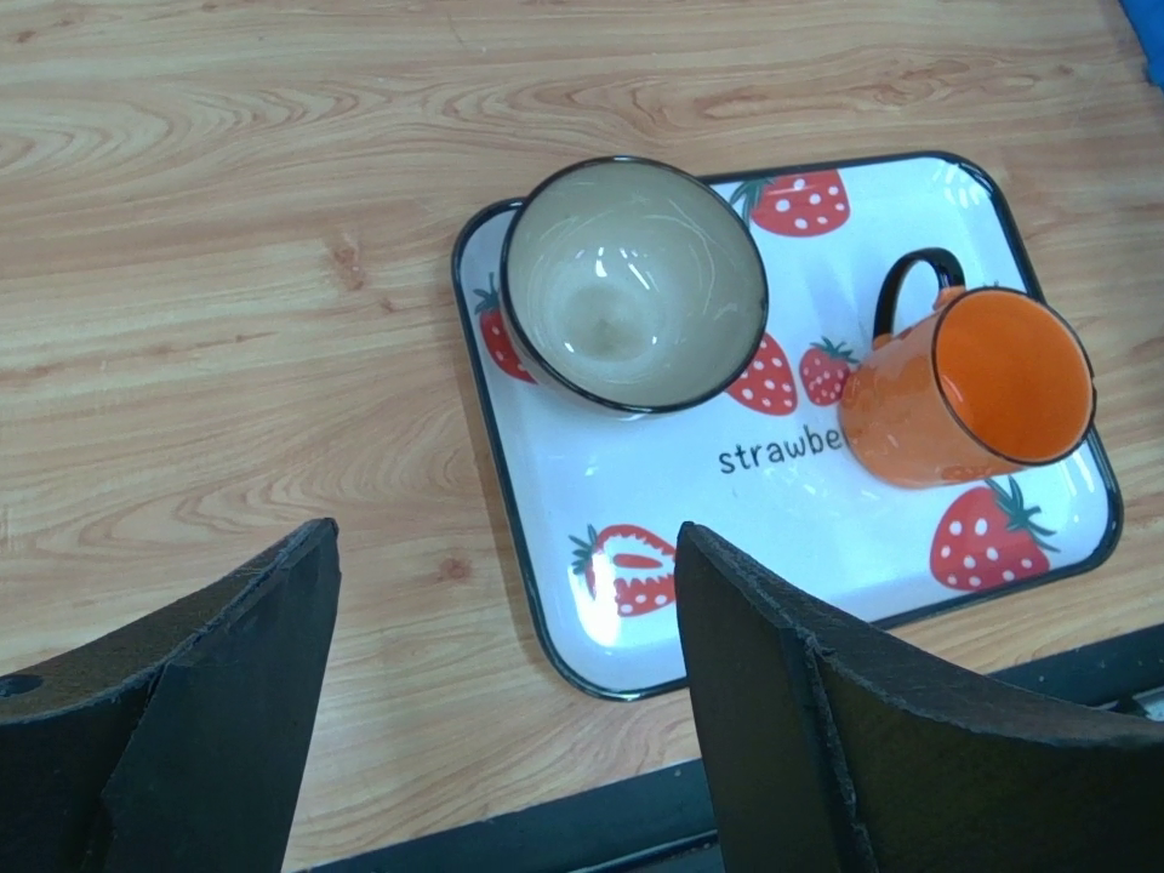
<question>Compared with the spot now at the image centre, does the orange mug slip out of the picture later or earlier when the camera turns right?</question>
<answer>later</answer>
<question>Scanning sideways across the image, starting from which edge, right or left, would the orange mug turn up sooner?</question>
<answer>right</answer>
